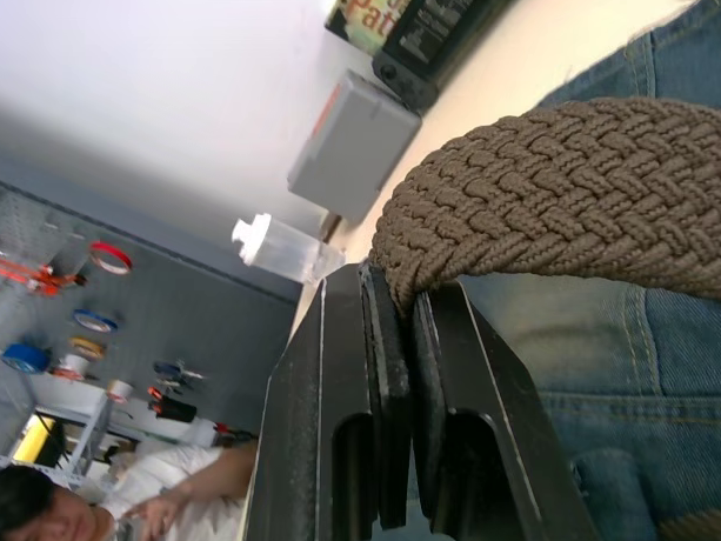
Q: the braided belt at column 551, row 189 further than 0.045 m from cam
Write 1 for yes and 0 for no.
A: 1
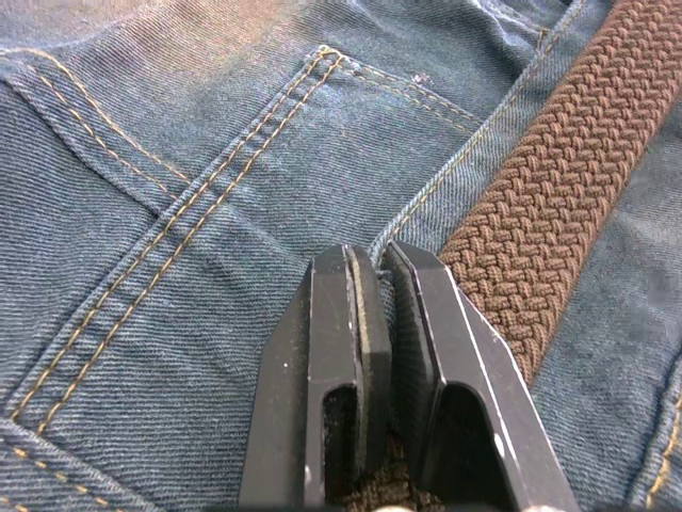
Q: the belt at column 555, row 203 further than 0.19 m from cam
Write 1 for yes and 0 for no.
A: 0
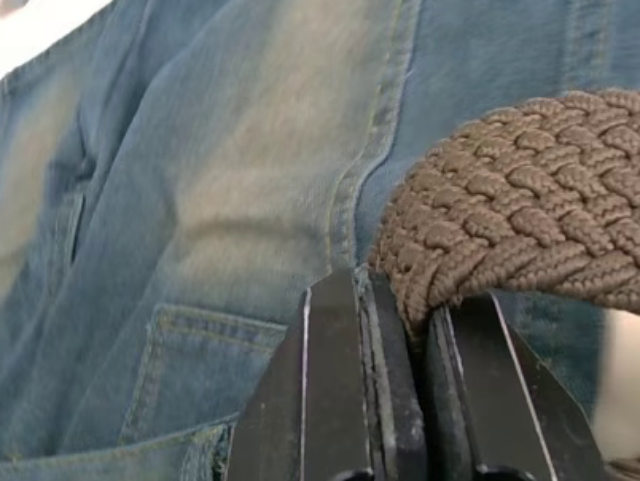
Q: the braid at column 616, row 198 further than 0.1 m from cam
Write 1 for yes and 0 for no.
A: 0
